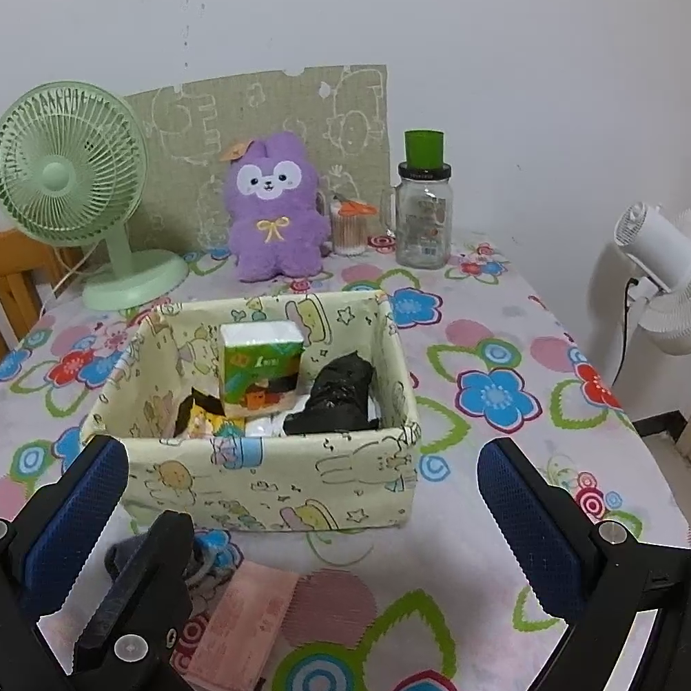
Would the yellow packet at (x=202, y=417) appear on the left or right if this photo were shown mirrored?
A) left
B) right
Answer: B)
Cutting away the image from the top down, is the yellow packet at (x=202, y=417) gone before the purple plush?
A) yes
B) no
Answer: B)
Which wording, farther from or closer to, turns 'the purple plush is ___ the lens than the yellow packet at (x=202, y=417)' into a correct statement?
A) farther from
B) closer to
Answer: A)
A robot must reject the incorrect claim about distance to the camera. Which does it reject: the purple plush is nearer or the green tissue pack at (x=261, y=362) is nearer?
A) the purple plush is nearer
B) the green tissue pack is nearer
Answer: A)
